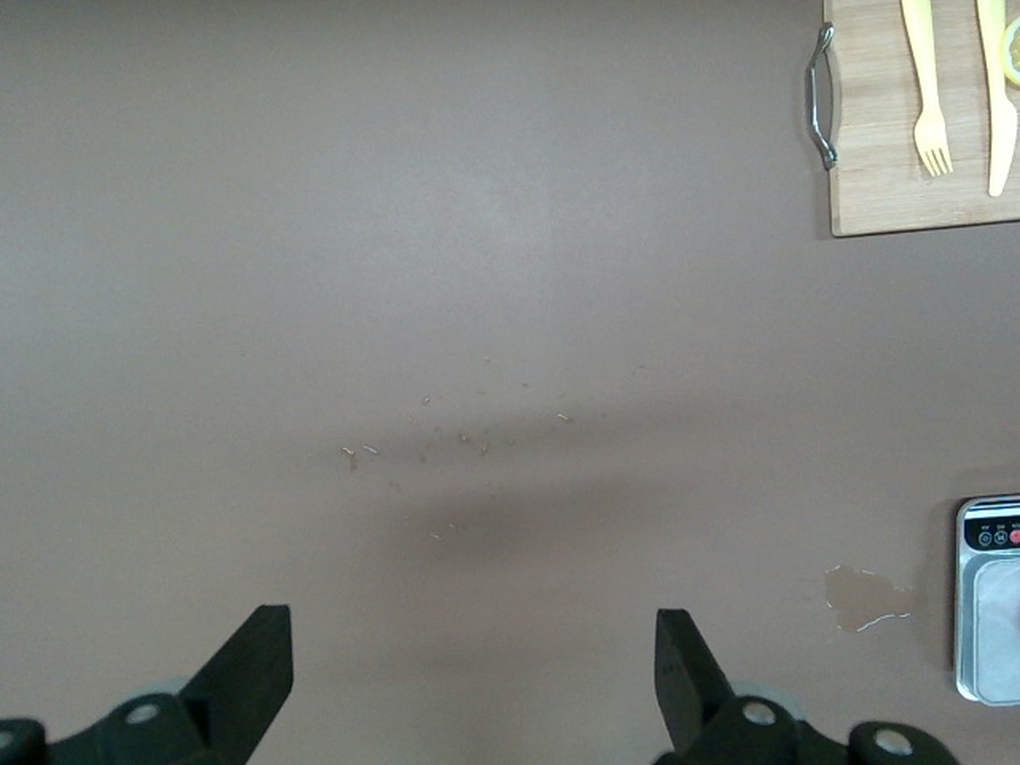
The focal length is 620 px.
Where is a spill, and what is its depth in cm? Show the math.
Pixel: (866, 598)
Opposite edges: (827, 599), (915, 599)
Size in the image = 915 − 827 = 88 px
Physical size ≈ 8.8 cm
Distance = focal length × physical size / size in the image = 620 × 8.8 / 88 = 62.0 cm
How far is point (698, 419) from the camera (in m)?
0.579
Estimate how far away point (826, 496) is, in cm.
59.1
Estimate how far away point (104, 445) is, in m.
0.578
